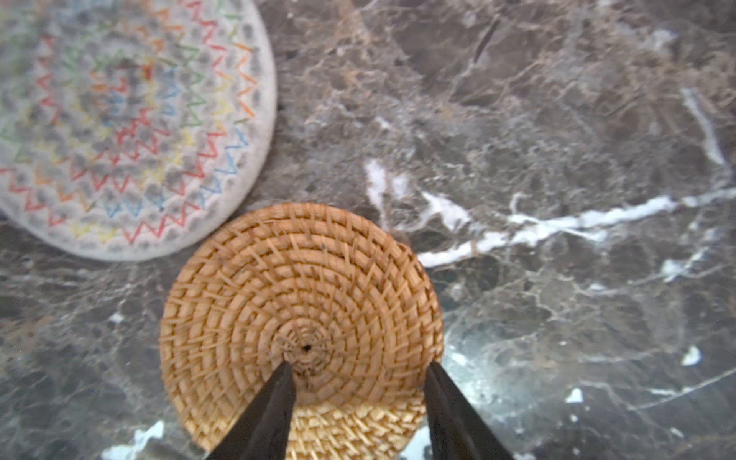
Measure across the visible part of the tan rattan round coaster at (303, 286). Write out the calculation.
True span ≈ 10.5 cm
Edges: (161, 331), (442, 331)
Span in pixels = 442 - 161 = 281 px
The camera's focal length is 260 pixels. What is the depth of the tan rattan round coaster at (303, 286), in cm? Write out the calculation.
Distance = focal length · true span / span in pixels = 260 · 10.5 / 281 = 9.7 cm
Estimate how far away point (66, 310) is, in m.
0.10
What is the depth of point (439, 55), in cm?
9.3
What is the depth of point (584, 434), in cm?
11.1
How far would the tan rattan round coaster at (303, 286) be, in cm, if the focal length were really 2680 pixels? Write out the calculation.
Distance = focal length · true span / span in pixels = 2680 · 10.5 / 281 = 100.1 cm
